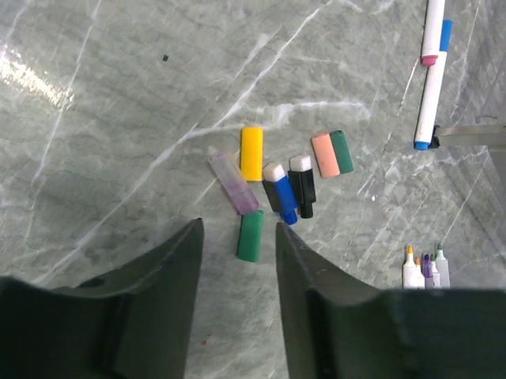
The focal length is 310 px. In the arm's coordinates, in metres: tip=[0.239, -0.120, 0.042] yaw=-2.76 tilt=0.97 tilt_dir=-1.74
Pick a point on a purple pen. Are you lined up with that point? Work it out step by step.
Purple pen: pixel (227, 171)
Going straight down, the gripper lands at: (208, 218)
Error right in the picture ≈ 0.010 m
Error up in the picture ≈ 0.026 m
Picture right, in the arm's axes = (cos(yaw), sin(yaw)) = (cos(-2.76), sin(-2.76)) = (-0.928, -0.372)
Picture up, in the arm's axes = (-sin(yaw), cos(yaw)) = (0.372, -0.928)
Move = error right × picture right + error up × picture up = 0.010 × (-0.928, -0.372) + 0.026 × (0.372, -0.928) = (0.000, -0.028) m
New position = tip + move = (0.239, -0.120) + (0.000, -0.028) = (0.239, -0.148) m
Length of the move = √(0.000² + (-0.028)²) = 0.028 m
Lined up (within 0.02 m)? 0.028 ≥ 0.02, so no
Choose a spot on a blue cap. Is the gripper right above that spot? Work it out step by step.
Blue cap: pixel (447, 23)
Going straight down, the gripper lands at: (208, 218)
Error right in the picture ≈ 0.234 m
Error up in the picture ≈ 0.158 m
Picture right, in the arm's axes = (cos(yaw), sin(yaw)) = (cos(-2.76), sin(-2.76)) = (-0.928, -0.372)
Picture up, in the arm's axes = (-sin(yaw), cos(yaw)) = (0.372, -0.928)
Move = error right × picture right + error up × picture up = 0.234 × (-0.928, -0.372) + 0.158 × (0.372, -0.928) = (-0.158, -0.234) m
New position = tip + move = (0.239, -0.120) + (-0.158, -0.234) = (0.081, -0.354) m
Length of the move = √((-0.158)² + (-0.234)²) = 0.282 m
Lined up (within 0.02 m)? 0.282 ≥ 0.02, so no
